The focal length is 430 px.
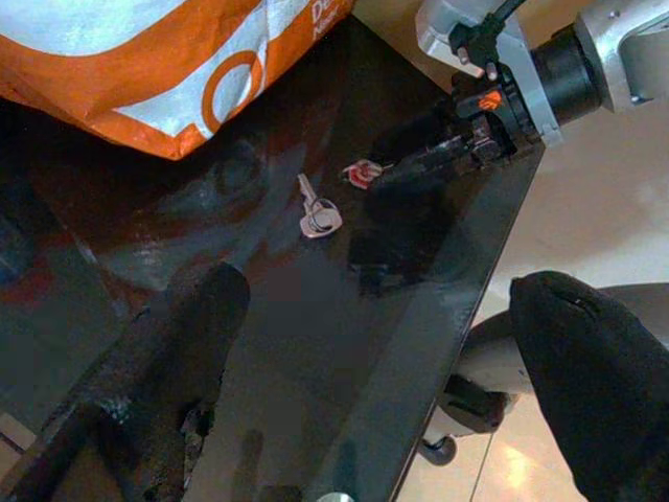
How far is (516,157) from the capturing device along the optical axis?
25.8cm

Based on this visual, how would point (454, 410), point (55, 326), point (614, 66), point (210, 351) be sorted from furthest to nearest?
1. point (454, 410)
2. point (55, 326)
3. point (614, 66)
4. point (210, 351)

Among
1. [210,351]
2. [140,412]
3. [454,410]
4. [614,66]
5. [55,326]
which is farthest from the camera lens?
[454,410]

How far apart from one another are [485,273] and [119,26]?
10.25 inches

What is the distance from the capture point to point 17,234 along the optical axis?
261 millimetres

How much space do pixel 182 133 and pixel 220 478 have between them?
0.709ft

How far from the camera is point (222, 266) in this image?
0.10 meters

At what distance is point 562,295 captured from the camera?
85mm

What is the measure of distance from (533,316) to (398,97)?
0.32m

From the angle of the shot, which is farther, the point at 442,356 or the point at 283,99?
the point at 283,99

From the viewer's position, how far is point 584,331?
0.246ft

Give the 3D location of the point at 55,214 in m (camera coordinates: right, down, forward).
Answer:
(-0.180, -0.024, 0.270)

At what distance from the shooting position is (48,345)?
237mm

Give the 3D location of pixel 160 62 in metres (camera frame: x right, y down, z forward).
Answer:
(-0.101, -0.108, 0.240)

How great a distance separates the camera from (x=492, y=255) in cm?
30.1

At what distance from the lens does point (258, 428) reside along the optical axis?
232 mm

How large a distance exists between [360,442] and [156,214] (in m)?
0.19

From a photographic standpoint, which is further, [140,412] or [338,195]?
[338,195]

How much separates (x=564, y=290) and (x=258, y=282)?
207mm

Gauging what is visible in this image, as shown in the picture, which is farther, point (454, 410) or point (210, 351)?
point (454, 410)

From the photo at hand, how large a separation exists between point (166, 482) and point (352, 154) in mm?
286

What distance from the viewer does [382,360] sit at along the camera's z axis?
258 mm

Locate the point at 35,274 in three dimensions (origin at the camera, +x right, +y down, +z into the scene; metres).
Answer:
(-0.181, 0.013, 0.252)
